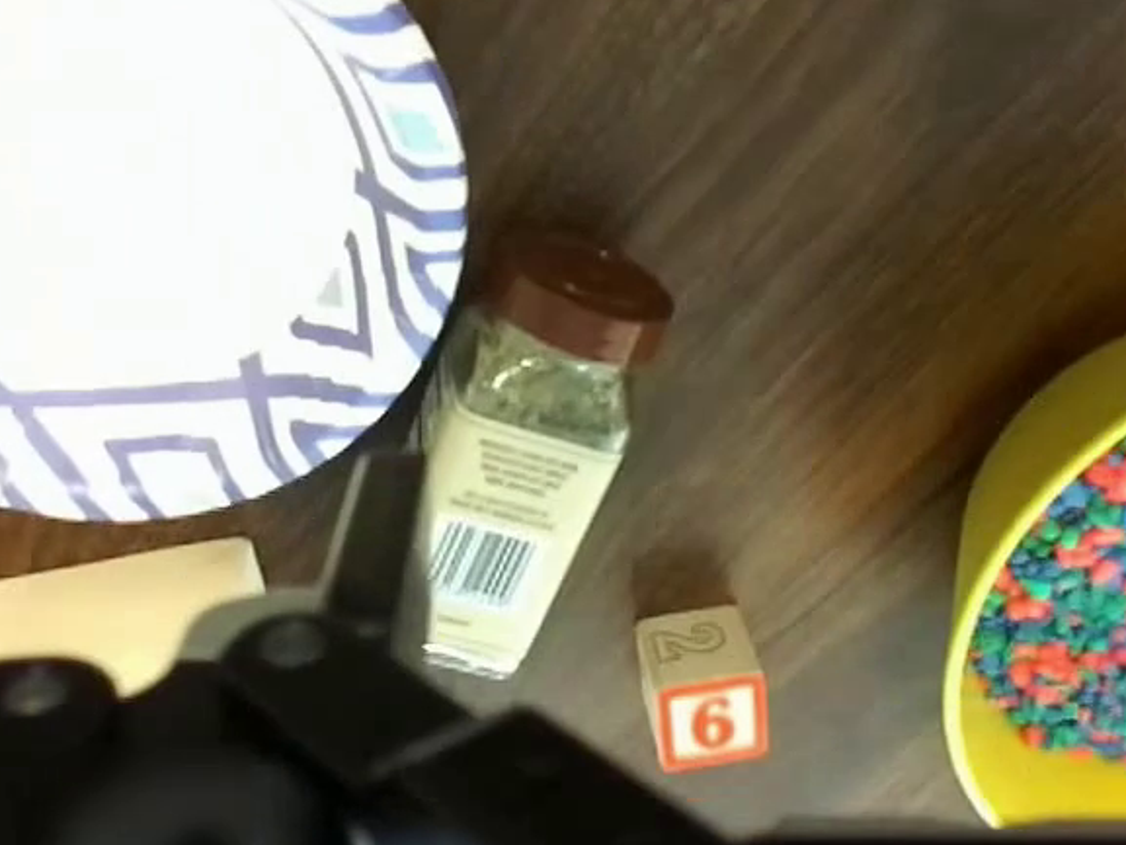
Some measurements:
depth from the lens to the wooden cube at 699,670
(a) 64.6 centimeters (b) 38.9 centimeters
b
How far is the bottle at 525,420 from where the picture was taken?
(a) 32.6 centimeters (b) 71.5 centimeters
a
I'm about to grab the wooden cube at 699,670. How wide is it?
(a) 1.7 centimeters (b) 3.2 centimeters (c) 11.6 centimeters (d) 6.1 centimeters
b
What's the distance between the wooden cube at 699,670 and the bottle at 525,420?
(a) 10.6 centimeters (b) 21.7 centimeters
a
